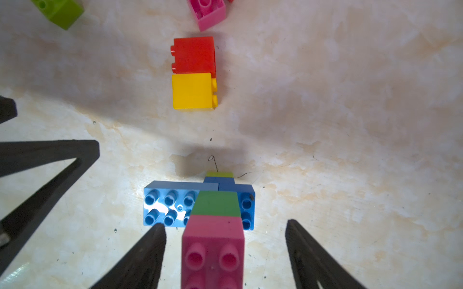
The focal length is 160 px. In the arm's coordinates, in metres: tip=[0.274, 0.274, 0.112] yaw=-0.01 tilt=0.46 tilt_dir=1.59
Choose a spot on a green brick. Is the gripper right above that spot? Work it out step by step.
Green brick: pixel (216, 203)
Spot straight below the gripper: (226, 231)
Error right in the image ~ -0.007 m
Error up in the image ~ 0.008 m
Image right, in the arm's axes = (cos(yaw), sin(yaw)) = (cos(-0.01), sin(-0.01)) = (1.000, -0.010)
Image up, in the arm's axes = (-sin(yaw), cos(yaw)) = (0.010, 1.000)
Move = error right * image right + error up * image up = -0.007 * (1.000, -0.010) + 0.008 * (0.010, 1.000) = (-0.007, 0.008) m
Goal = tip + move = (0.274, 0.274) + (-0.007, 0.008) = (0.267, 0.282) m
Distance to move = sqrt((-0.007)**2 + 0.008**2) = 0.011 m
Lined up (within 0.02 m)? 0.011 < 0.02, so yes
